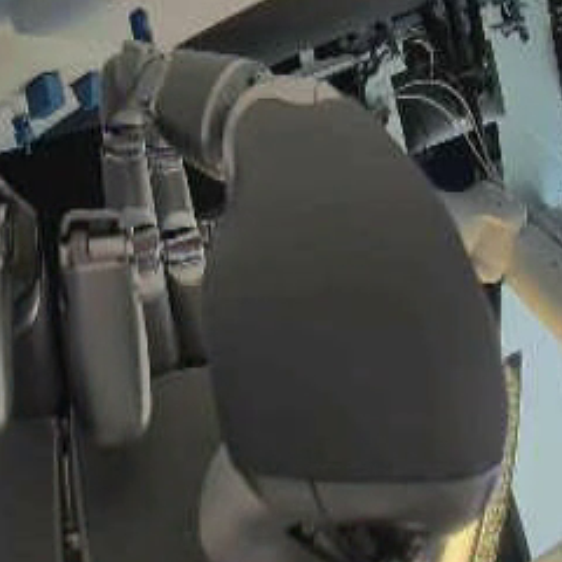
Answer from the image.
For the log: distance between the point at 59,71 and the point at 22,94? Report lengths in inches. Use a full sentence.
The distance of the point at 59,71 from the point at 22,94 is about 1.2 in.

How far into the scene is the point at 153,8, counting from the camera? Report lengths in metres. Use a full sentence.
The point at 153,8 appears at a camera distance of 0.124 m.

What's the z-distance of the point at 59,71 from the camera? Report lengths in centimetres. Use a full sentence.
The camera sees the point at 59,71 at a depth of 13.4 cm.

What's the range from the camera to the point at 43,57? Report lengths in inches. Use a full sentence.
The point at 43,57 sits 4.3 in from the camera.

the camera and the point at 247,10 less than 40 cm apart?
Yes.

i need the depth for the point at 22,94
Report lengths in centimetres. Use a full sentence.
Measured from the camera, the point at 22,94 is 13.4 cm away.

